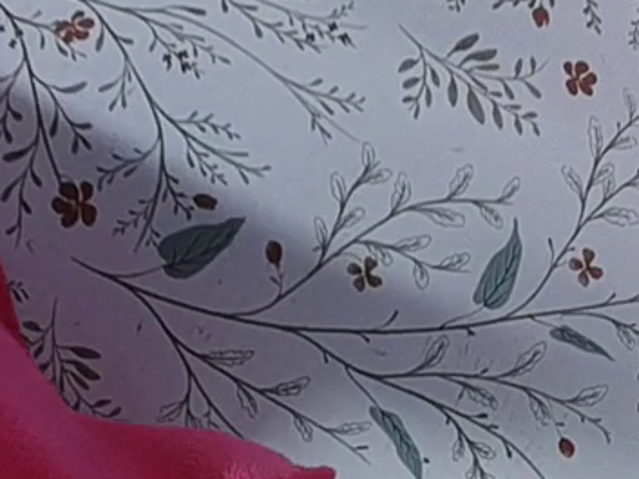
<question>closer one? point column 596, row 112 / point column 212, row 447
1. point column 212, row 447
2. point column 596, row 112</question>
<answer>1.</answer>
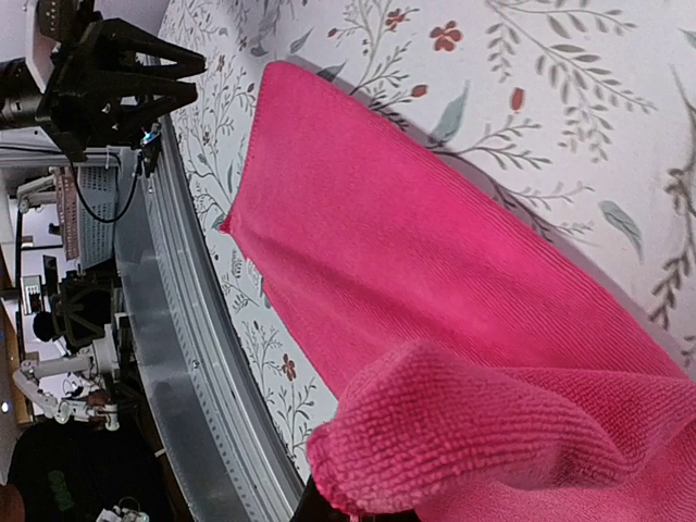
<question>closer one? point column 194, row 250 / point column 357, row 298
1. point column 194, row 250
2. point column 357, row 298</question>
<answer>2.</answer>
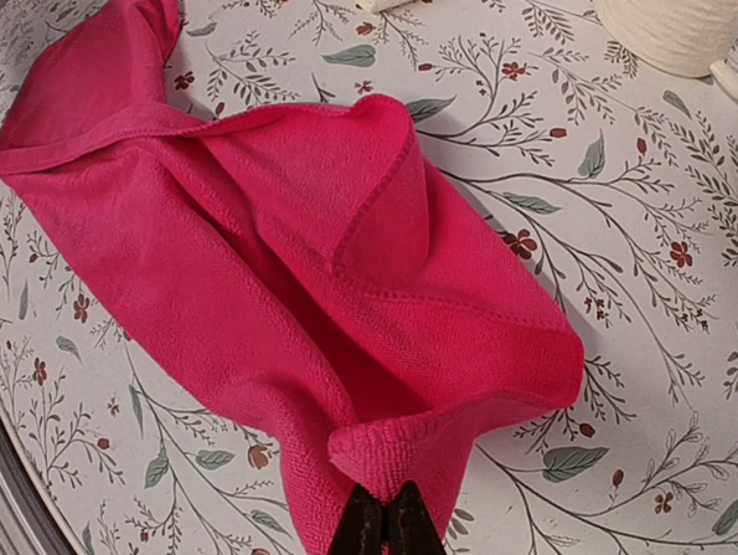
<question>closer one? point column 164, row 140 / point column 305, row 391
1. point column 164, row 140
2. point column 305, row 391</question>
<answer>2.</answer>
